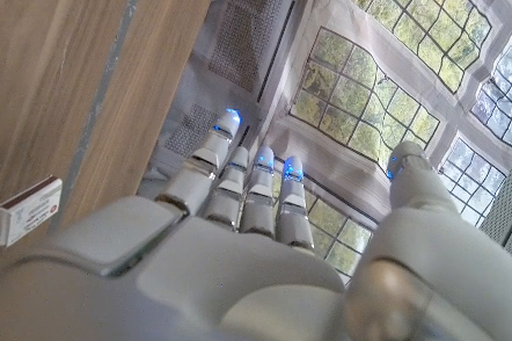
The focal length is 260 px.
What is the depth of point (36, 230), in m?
0.267
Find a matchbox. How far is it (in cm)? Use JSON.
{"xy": [28, 210], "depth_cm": 22.0}
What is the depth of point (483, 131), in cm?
63.7
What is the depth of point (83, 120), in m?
0.268
